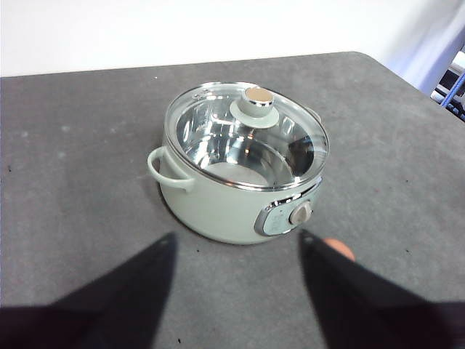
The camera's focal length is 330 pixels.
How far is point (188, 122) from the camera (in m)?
0.491
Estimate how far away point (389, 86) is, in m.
0.994
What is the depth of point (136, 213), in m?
0.503
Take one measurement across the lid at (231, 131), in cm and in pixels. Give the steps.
Actual span: about 23.3 cm
Edges: (167, 110), (324, 162)
Apparent span = sqrt((324 - 167)^2 + (162 - 110)^2) = 165 px
